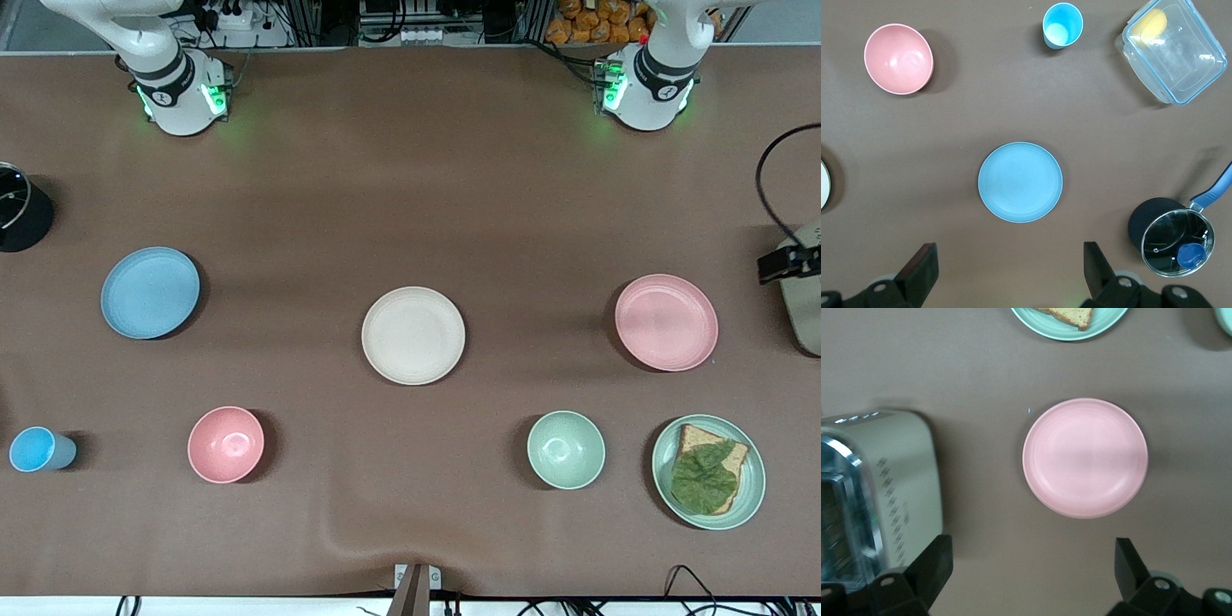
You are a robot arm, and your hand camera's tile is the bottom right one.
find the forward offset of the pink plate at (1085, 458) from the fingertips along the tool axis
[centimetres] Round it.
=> 30
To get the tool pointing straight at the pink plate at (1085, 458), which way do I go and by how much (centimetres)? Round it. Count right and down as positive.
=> +7, -2
